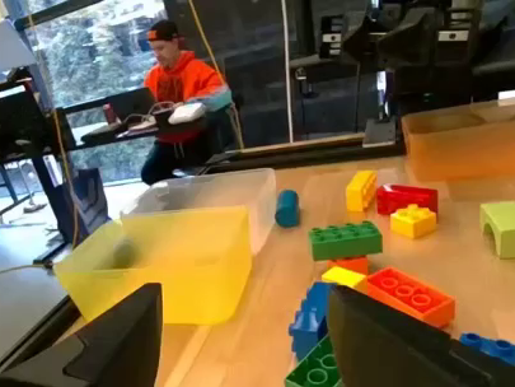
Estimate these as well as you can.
Measured across, the small green block at pixel (349,241) comes to 3.2 cm.
At full length, the small green block at pixel (349,241) measures close to 6.2 cm.
